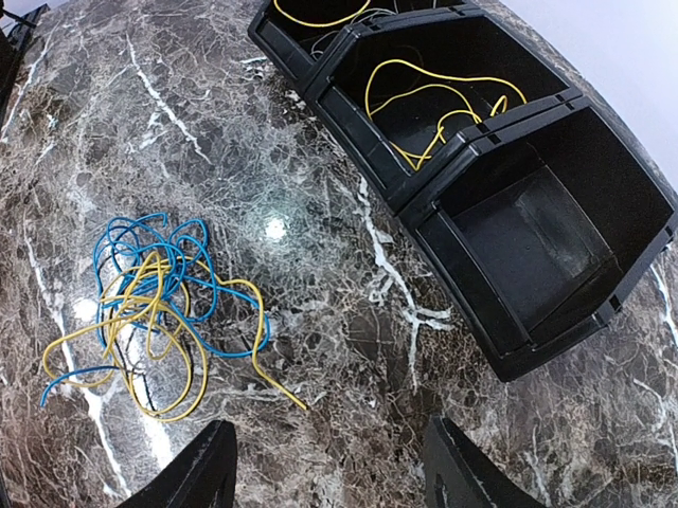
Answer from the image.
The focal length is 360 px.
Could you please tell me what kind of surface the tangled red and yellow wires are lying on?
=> The tangled wires are actually blue and yellow, and they are lying on a dark marble-patterned surface.
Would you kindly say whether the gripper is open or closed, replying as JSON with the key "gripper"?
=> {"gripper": "open"}
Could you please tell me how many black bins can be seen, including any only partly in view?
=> There are three black bins in view.
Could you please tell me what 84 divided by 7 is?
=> 12
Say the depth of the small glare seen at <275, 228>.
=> 246 mm.
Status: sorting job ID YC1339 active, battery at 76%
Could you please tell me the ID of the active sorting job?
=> YC1339
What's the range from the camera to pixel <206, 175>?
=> 262 mm.
